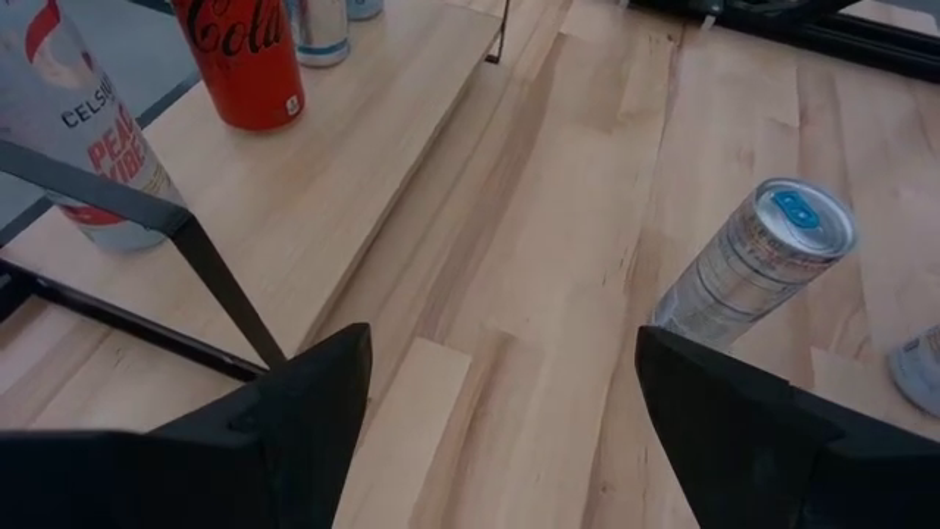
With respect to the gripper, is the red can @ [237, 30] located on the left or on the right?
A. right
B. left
B
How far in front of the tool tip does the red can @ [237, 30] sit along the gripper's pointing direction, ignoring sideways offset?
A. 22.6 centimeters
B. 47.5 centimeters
A
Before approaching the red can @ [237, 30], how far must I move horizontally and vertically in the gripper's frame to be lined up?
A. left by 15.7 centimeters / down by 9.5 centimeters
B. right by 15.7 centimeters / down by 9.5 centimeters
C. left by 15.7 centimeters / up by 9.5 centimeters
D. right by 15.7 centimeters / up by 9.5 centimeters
C
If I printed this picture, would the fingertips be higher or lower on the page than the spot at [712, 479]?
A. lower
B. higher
B
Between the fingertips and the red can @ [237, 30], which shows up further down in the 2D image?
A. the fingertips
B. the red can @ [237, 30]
A
